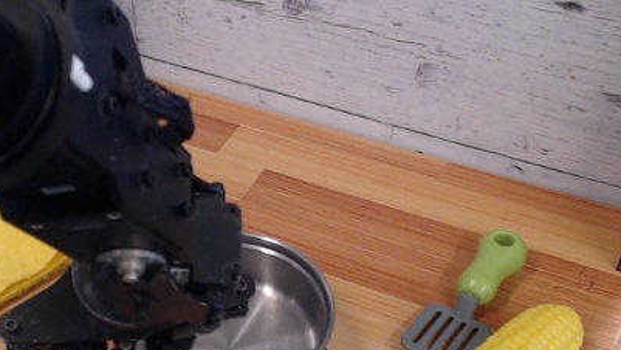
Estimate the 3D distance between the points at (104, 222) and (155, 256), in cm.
2.8
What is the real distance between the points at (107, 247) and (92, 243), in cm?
0.5
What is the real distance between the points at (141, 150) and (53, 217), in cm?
2.8
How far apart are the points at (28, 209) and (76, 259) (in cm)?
2.9
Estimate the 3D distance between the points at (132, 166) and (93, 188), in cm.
1.2
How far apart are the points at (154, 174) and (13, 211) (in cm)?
3.7
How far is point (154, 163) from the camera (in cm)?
24.4
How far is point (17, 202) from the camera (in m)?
0.239
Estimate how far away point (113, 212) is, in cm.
23.2
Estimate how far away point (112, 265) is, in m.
0.268
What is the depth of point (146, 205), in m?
0.236
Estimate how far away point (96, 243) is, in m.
0.251
